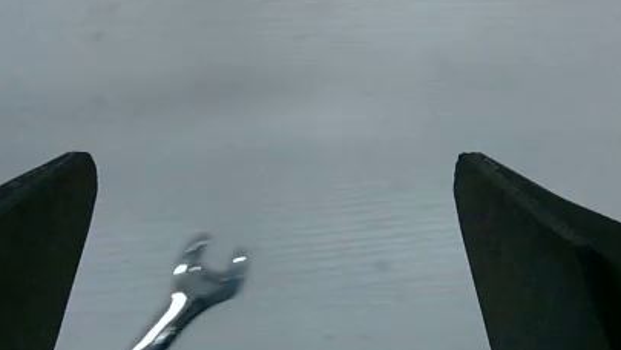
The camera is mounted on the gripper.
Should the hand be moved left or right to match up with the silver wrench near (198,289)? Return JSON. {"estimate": "left"}
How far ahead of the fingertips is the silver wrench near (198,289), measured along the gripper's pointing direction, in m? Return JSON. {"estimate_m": 0.031}
